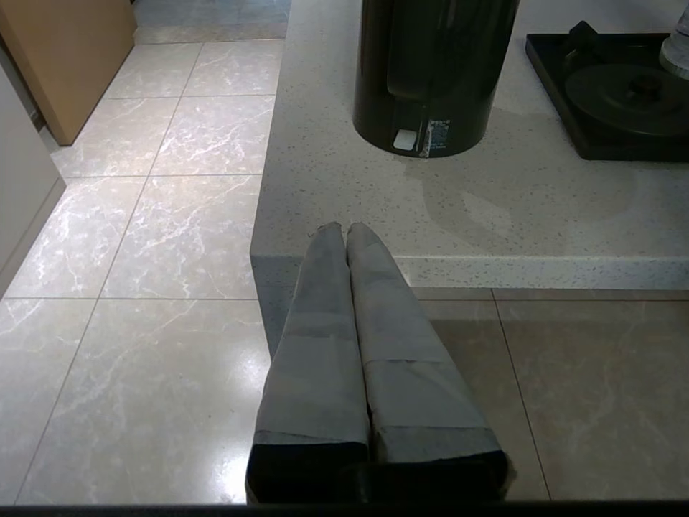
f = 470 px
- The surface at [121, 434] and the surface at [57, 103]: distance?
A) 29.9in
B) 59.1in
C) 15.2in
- B)
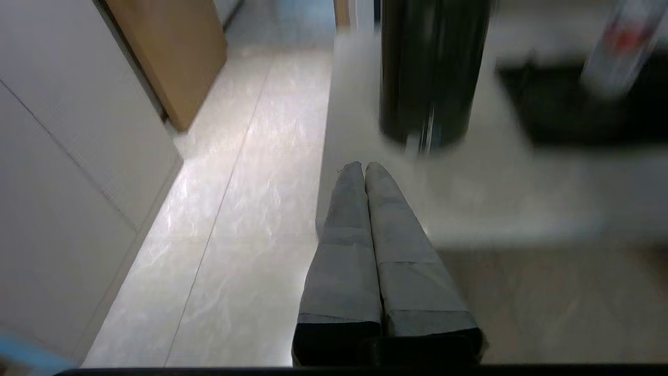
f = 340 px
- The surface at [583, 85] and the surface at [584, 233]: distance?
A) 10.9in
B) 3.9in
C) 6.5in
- A)
